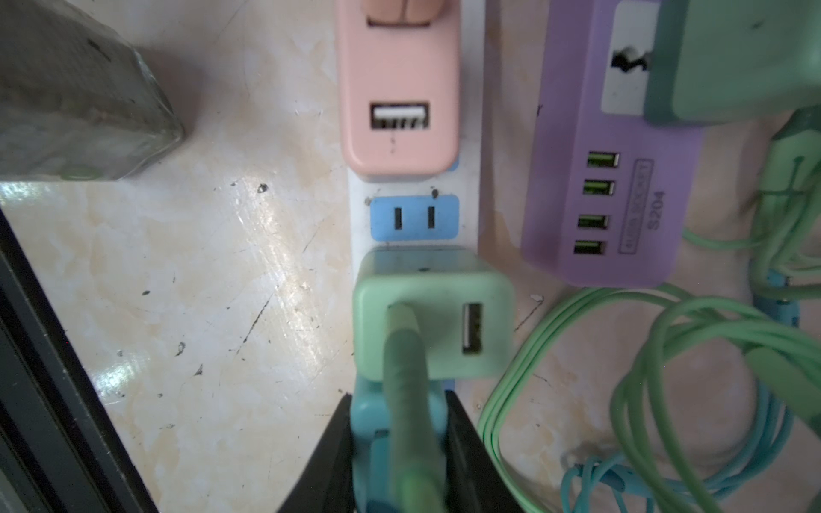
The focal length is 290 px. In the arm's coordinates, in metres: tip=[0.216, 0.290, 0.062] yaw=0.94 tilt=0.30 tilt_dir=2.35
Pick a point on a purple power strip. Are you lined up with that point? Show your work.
Purple power strip: at (622, 253)
Spot straight below the gripper: (390, 327)
Error right in the picture ≈ 0.091 m
Error up in the picture ≈ 0.043 m
Picture right, in the arm's axes = (cos(yaw), sin(yaw)) = (cos(0.94), sin(0.94)) = (0.590, 0.808)
Picture up, in the arm's axes = (-sin(yaw), cos(yaw)) = (-0.808, 0.590)
Move = error right × picture right + error up × picture up = 0.091 × (0.590, 0.808) + 0.043 × (-0.808, 0.590) = (0.019, 0.099) m
Goal = tip + move = (0.216, 0.290) + (0.019, 0.099) = (0.235, 0.389) m
Distance to move = √(0.019² + 0.099²) = 0.101 m
Lined up (within 0.02 m)? 0.101 ≥ 0.02, so no
